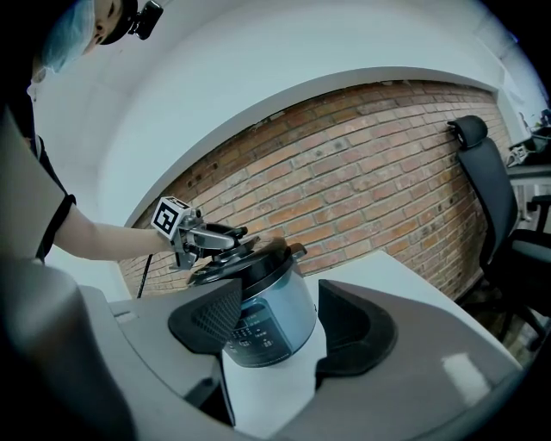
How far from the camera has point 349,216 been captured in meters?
0.468

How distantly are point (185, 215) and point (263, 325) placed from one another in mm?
261

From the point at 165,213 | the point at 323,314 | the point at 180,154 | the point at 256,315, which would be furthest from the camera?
the point at 180,154

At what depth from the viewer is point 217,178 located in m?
0.580

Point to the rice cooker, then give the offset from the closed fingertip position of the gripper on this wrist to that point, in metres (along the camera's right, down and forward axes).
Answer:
[268, 319], offset (-0.008, 0.099, 0.059)

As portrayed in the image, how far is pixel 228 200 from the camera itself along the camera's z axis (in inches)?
22.64

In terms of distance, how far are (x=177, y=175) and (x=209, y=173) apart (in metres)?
0.192

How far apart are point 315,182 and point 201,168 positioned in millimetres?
572

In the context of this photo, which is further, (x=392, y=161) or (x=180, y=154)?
(x=180, y=154)

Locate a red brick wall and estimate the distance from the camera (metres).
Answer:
(370,164), 0.430 metres

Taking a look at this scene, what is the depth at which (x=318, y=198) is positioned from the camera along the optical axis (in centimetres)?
48.9

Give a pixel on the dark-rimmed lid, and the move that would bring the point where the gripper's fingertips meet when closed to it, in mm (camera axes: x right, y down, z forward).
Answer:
[249, 263], offset (-40, 21, 95)

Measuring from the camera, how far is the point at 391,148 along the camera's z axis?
1.313 ft

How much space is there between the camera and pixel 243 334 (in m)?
0.154

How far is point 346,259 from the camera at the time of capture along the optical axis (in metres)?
0.483

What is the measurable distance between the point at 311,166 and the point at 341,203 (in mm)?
186

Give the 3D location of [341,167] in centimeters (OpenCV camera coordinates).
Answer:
(24.6, -19.6, 46.0)

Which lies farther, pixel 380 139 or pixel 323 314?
pixel 380 139

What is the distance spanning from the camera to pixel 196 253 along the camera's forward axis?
0.259 metres

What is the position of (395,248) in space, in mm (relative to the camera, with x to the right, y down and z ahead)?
(495, 130, 432)

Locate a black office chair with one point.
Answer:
[486,198]
